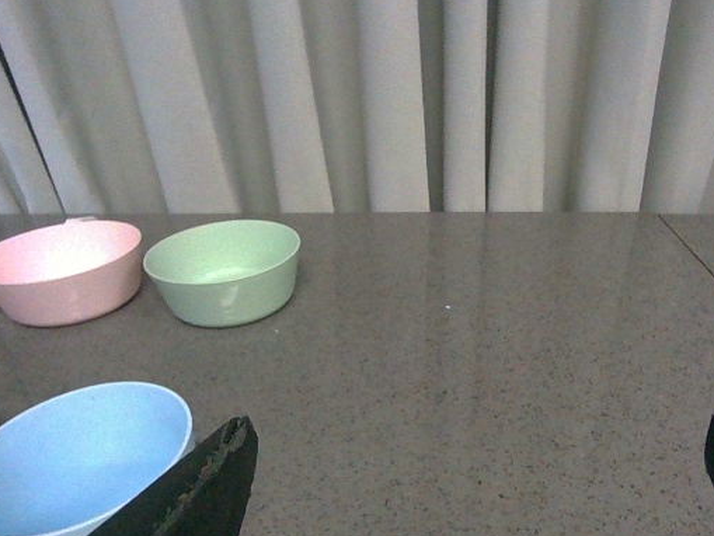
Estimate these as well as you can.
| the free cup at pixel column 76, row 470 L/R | left |
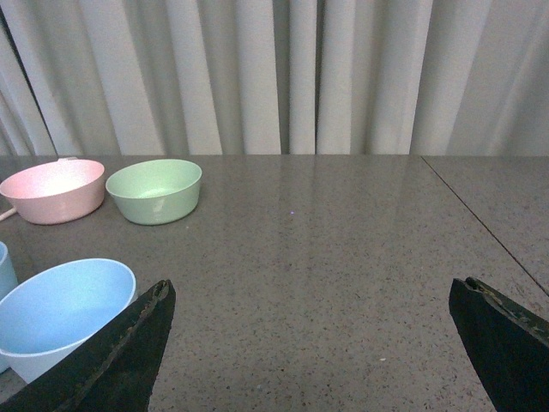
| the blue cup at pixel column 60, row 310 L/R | left |
